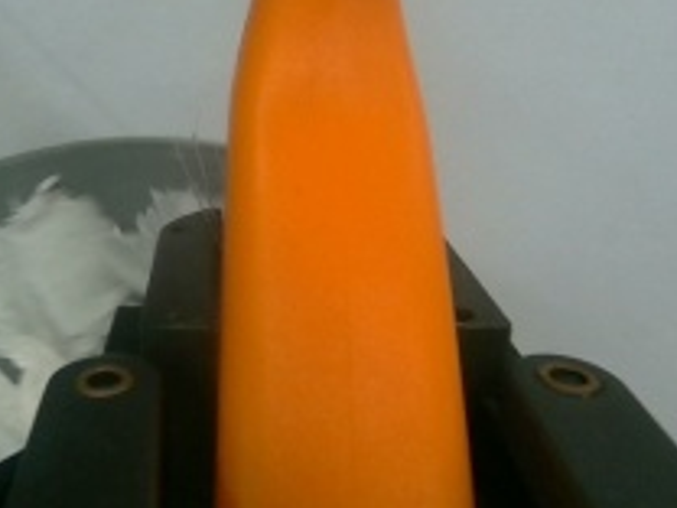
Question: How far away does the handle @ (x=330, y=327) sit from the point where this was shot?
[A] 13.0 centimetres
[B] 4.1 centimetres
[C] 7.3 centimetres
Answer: [C]

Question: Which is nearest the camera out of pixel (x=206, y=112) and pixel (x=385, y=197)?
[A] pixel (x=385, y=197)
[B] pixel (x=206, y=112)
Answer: [A]

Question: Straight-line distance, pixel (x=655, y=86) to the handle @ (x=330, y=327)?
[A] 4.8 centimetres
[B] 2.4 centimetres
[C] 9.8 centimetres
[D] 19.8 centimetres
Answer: [D]

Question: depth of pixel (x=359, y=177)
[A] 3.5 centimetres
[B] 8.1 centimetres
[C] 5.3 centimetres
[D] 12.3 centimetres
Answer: [B]

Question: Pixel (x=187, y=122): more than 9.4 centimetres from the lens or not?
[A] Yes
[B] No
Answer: [A]

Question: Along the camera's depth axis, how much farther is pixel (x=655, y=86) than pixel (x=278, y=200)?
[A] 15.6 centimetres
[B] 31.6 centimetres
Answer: [A]

